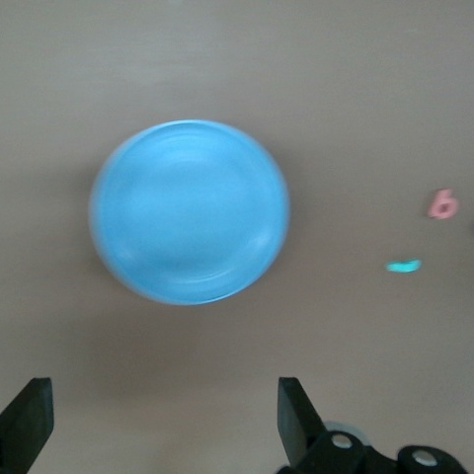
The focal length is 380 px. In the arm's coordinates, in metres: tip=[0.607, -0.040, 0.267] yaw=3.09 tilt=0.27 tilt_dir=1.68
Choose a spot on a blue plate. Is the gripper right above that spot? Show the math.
Blue plate: at (189, 219)
Spot straight below the gripper: (170, 214)
Error right in the picture ~ 0.020 m
Error up in the picture ~ -0.006 m
Picture right, in the arm's axes = (cos(yaw), sin(yaw)) = (cos(3.09), sin(3.09)) = (-0.999, 0.052)
Picture up, in the arm's axes = (-sin(yaw), cos(yaw)) = (-0.052, -0.999)
Move = error right * picture right + error up * picture up = 0.020 * (-0.999, 0.052) + (-0.006) * (-0.052, -0.999) = (-0.020, 0.007) m
New position = tip + move = (0.607, -0.040) + (-0.020, 0.007) = (0.587, -0.033) m
Length of the move = sqrt((-0.020)**2 + 0.007**2) = 0.021 m
Lined up (within 0.02 m)? 0.021 >= 0.02, so no
